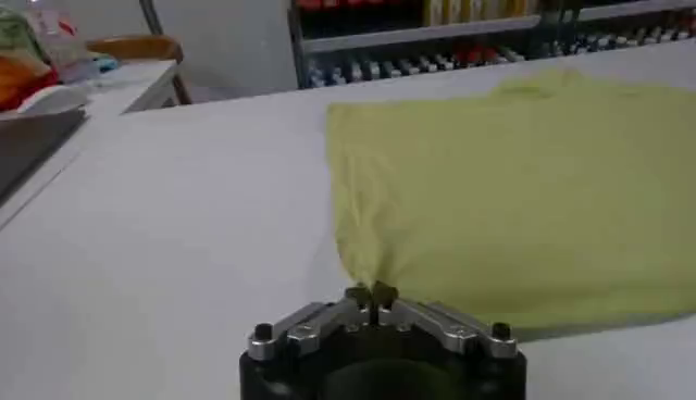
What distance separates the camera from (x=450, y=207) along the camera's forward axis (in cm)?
33.6

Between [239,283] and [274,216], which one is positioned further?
[274,216]

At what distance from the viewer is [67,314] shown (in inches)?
10.61

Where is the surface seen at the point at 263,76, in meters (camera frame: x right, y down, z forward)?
(-0.444, -0.667, 1.864)

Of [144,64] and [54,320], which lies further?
[144,64]

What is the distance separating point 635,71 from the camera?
59.3cm

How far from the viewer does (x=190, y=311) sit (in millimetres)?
263

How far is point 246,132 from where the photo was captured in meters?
0.518

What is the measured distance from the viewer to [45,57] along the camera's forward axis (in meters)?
0.774

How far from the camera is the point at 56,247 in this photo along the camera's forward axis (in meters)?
0.336

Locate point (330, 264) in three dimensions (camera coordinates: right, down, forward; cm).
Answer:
(-1.5, 4.9, 29.1)

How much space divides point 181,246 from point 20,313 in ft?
0.398

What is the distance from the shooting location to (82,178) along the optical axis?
44.3 centimetres

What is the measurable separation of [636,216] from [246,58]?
1.840m

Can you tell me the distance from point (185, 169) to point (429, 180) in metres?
0.294

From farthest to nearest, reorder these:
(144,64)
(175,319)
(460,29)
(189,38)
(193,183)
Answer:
1. (189,38)
2. (460,29)
3. (144,64)
4. (193,183)
5. (175,319)

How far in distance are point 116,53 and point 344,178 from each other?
1.577 m

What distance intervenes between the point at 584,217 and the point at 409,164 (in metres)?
0.175

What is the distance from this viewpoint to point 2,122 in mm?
611

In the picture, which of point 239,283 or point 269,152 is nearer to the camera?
point 239,283

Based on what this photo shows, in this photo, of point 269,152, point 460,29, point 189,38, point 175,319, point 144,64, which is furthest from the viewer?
point 189,38

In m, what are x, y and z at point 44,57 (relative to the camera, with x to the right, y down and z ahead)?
(-0.660, -0.319, 0.771)

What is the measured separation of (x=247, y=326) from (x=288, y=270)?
0.056 metres
